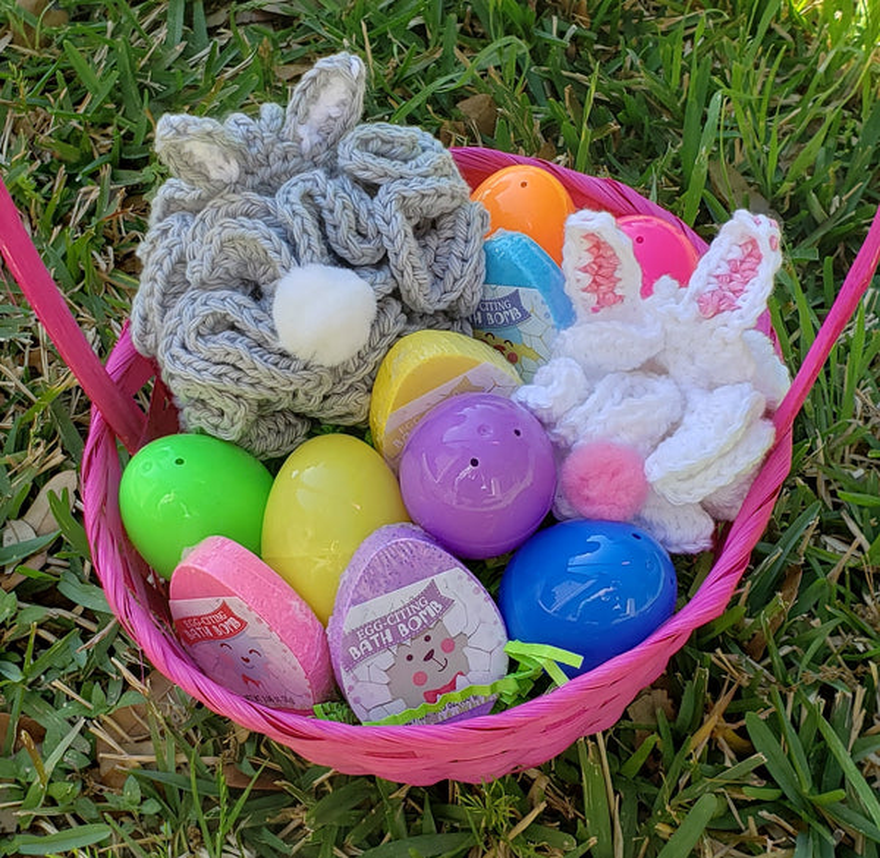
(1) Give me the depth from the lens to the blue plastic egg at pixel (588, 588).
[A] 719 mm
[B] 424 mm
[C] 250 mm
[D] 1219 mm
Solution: B
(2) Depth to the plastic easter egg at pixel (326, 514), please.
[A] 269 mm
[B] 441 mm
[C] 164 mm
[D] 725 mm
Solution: B
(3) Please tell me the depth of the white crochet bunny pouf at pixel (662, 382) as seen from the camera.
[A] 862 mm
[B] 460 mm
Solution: B
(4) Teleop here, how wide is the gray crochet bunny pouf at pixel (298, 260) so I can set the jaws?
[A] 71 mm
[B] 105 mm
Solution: B
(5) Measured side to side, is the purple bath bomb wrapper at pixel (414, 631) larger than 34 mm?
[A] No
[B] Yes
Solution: B
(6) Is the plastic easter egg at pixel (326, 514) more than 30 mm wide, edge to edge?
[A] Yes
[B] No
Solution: A
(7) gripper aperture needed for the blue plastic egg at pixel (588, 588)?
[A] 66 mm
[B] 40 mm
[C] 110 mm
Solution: B
